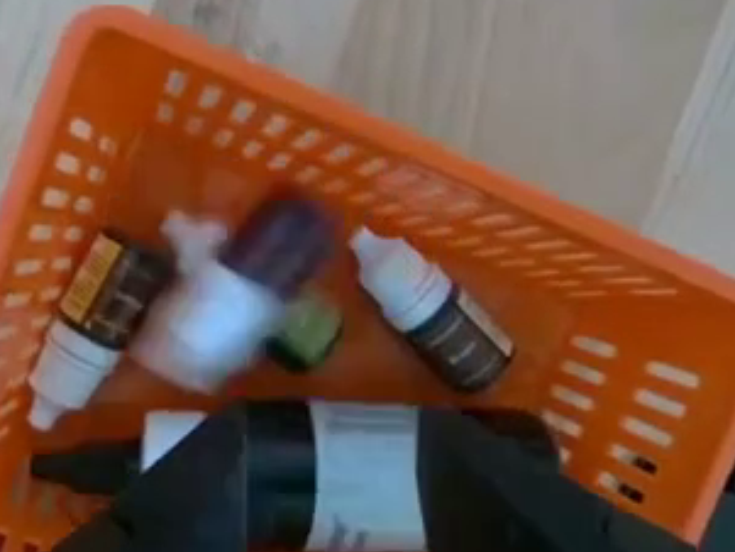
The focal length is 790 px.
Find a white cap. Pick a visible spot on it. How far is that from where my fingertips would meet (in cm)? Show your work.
Where the fingertips would meet: at (326, 434), depth ≈ 11.0 cm
White cap: at (406, 284), depth ≈ 18.6 cm
Ahead = object depth − fingertip depth = 18.6 − 11.0 = 7.6 cm
Right of the fingertips ≈ 2.6 cm
Down from the fingertips ≈ -2.2 cm
Straight-line distance = √(ahead² + right² + down²) = √(7.6² + 2.6² + (-2.2)²) = 8.3 cm
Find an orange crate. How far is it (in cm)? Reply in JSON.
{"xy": [174, 128], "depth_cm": 17.9}
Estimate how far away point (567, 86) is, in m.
0.204
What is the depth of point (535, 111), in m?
0.204
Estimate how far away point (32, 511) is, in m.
0.170
